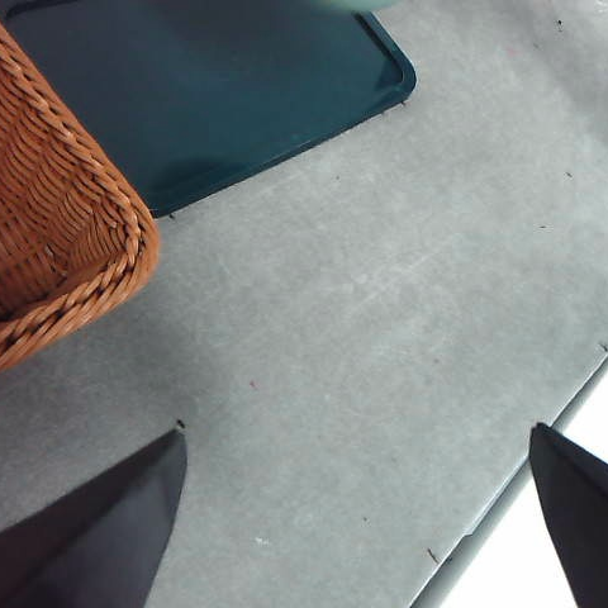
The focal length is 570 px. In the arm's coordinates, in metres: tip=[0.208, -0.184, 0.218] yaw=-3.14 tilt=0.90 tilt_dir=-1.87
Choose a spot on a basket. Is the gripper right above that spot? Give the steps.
Basket: at (60, 237)
Going straight down, the gripper lands at: (221, 540)
Offset right in the image ≈ -0.100 m
Offset up in the image ≈ 0.135 m
Image right, in the arm's axes = (cos(yaw), sin(yaw)) = (cos(-3.14), sin(-3.14)) = (-1.000, -0.002)
Image up, in the arm's axes = (-sin(yaw), cos(yaw)) = (0.002, -1.000)
Move = offset right × image right + offset up × image up = -0.100 × (-1.000, -0.002) + 0.135 × (0.002, -1.000) = (0.100, -0.135) m
New position = tip + move = (0.208, -0.184) + (0.100, -0.135) = (0.308, -0.319) m
Length of the move = √(0.100² + (-0.135)²) = 0.168 m
Lined up (within 0.02 m)? 0.168 ≥ 0.02, so no
